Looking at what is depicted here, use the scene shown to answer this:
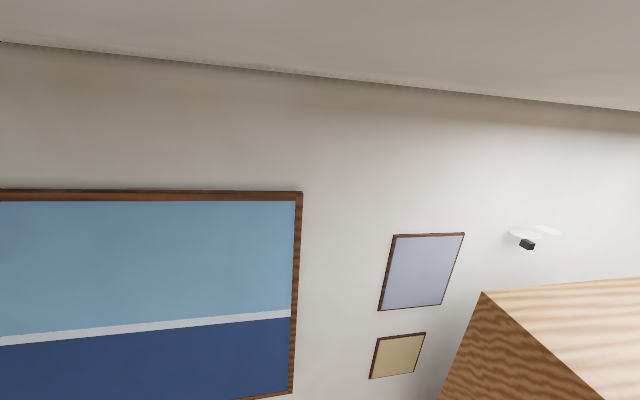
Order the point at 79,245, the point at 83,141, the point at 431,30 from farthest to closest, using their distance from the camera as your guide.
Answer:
the point at 79,245, the point at 83,141, the point at 431,30

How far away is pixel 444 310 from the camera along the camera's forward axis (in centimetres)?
146.1

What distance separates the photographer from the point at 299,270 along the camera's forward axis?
1.142 m

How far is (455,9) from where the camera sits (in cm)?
24.5

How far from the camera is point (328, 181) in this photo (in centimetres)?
100.2

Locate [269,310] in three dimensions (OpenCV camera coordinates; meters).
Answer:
(-0.235, 0.514, 1.107)

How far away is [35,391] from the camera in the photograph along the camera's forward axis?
3.351 feet

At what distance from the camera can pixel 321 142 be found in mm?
936

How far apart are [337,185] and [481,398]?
1.054m

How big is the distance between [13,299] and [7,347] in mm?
244

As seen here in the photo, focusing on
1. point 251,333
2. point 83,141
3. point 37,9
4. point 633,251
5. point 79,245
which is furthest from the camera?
point 633,251

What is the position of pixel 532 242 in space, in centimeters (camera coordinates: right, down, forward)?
(112.2, 22.4, 125.7)

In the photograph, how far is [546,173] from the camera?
1.216 metres

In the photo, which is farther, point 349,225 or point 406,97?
point 349,225

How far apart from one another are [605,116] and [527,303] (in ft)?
3.347

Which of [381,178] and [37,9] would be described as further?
[381,178]

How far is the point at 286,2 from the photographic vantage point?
0.262 m

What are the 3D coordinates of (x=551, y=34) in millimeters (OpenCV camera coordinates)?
(283, -202, 291)

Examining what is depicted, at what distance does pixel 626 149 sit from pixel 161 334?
2478mm

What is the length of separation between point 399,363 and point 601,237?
1501mm

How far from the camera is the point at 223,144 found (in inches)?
34.24

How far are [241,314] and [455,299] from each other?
4.052ft

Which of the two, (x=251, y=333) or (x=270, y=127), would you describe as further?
(x=251, y=333)
